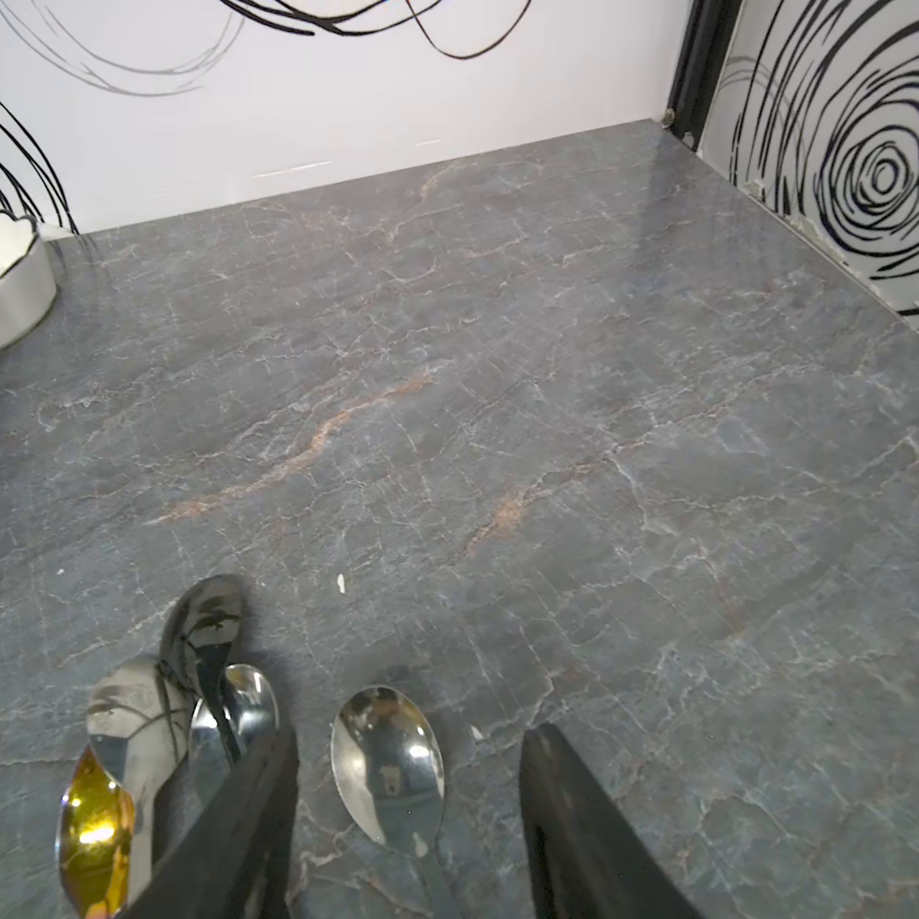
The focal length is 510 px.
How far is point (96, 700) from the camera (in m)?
0.210
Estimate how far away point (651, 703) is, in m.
0.194
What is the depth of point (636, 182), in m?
0.423
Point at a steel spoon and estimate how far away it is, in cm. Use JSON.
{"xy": [387, 763], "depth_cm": 17.8}
